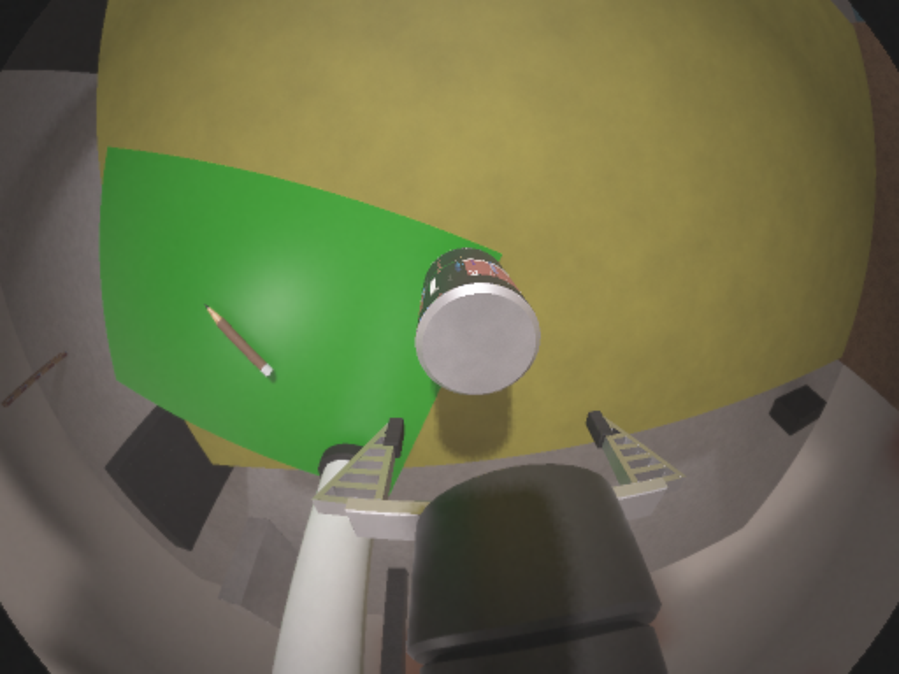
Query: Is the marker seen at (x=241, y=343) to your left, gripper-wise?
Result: yes
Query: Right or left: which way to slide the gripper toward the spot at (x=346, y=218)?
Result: left
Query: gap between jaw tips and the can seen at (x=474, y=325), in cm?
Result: approximately 5.9 cm
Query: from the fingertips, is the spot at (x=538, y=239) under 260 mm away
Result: yes
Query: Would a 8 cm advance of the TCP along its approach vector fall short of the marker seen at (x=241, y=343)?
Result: yes
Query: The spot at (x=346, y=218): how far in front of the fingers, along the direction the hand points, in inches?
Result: approximately 6.2 in
